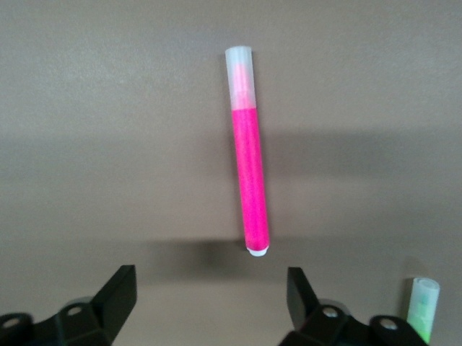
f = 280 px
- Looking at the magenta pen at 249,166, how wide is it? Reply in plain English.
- The real-world width of the magenta pen at 249,166 is close to 0.016 metres.
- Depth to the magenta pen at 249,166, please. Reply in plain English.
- The magenta pen at 249,166 has a depth from the camera of 0.174 metres.
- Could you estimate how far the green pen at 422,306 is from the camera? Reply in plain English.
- By my estimate, the green pen at 422,306 is 0.197 metres from the camera.
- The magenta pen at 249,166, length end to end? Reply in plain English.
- The longest visible dimension of the magenta pen at 249,166 is 0.133 metres.
